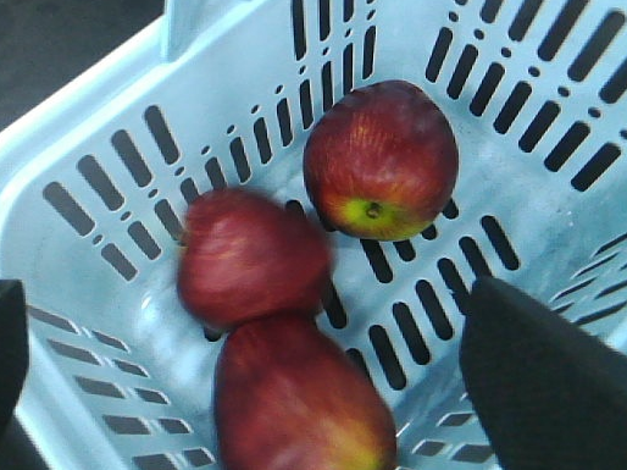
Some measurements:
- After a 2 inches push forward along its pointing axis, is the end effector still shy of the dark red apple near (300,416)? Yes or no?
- Yes
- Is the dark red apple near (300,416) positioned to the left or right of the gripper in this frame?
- Right
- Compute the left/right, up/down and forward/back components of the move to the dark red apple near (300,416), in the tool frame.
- Right 0.8 inches, down 3.8 inches, forward 3.1 inches
